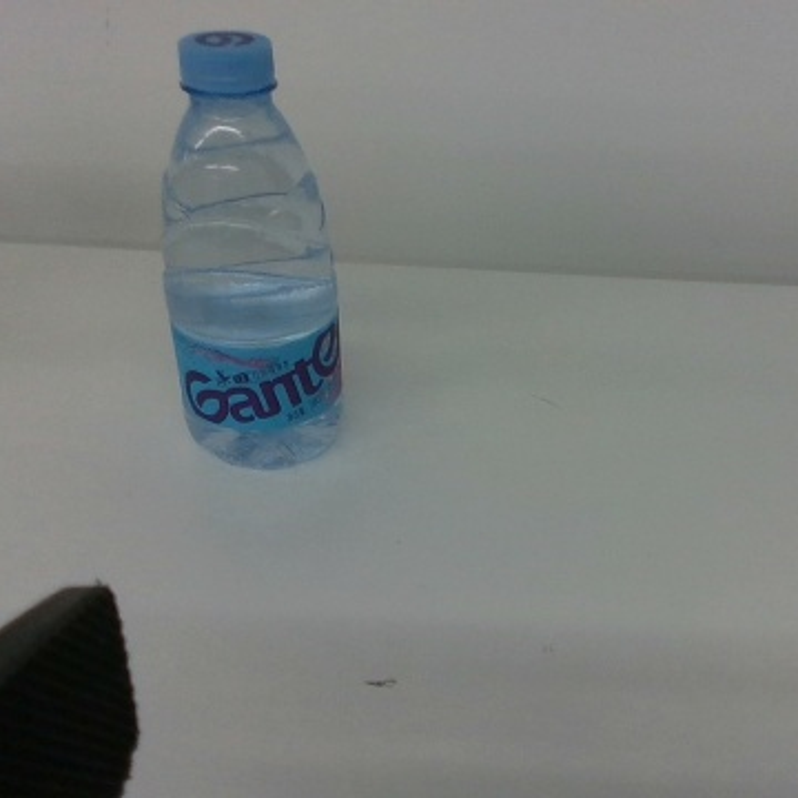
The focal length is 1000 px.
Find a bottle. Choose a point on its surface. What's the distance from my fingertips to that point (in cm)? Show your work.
Where the fingertips would meet: at (524, 674), depth ≈ 11.9 cm
Bottle: at (249, 269), depth ≈ 36.7 cm
Forward = object depth − fingertip depth = 36.7 − 11.9 = 24.8 cm
Right of the fingertips ≈ -8.6 cm
Down from the fingertips ≈ -8.1 cm
Straight-line distance = √(forward² + right² + down²) = √(24.8² + (-8.6)² + (-8.1)²) = 27.5 cm
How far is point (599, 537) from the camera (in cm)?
38.9
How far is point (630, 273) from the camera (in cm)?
65.5
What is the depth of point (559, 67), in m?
0.585
